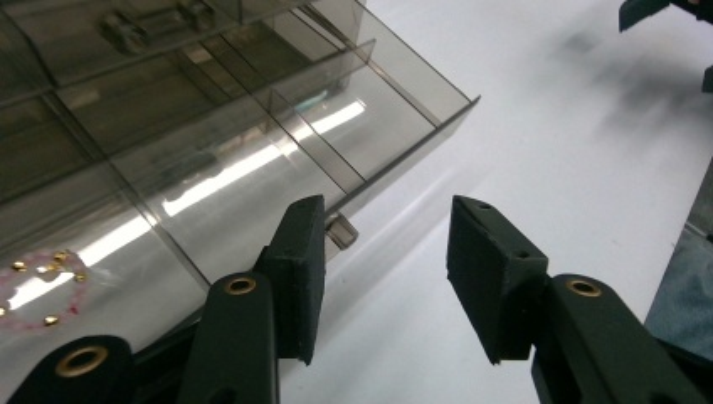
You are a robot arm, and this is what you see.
- Find the real distance, not the image one, between the box located at <209, 143> and the small latch located at <338, 229>.
- around 9.4 centimeters
- What's the spatial distance between point <236, 258> and point <402, 73>?
- around 13.1 centimeters
- please estimate depth for point <411, 100>
- around 20.8 centimeters
- How far back from the lens is the small latch located at <338, 229>?
- around 13.9 centimeters
- Estimate the distance between the camera and the box located at <209, 143>.
- around 18.7 centimeters
